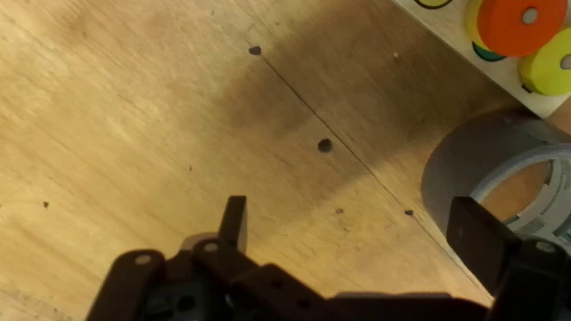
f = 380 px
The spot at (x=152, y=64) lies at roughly 19.8 cm from the camera.
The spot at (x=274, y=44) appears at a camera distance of 19.7 cm.
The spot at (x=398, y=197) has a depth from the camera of 24.5 cm.
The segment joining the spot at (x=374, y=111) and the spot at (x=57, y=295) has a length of 25.0 cm.
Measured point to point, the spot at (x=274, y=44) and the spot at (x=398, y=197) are 12.4 cm apart.
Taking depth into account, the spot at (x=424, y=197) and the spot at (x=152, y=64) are 17.7 cm apart.
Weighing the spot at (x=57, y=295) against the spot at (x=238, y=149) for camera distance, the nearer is the spot at (x=238, y=149).
